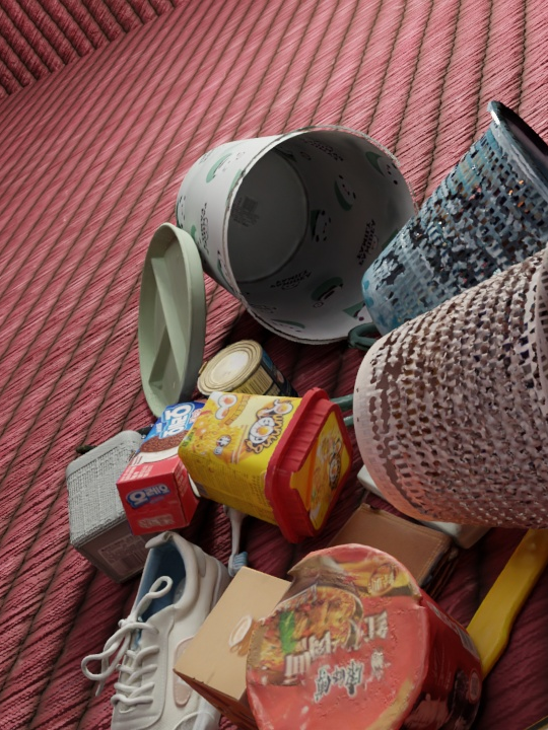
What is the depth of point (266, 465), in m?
0.779
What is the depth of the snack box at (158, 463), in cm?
91.2
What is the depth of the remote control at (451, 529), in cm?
79.2
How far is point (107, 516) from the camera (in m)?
0.891
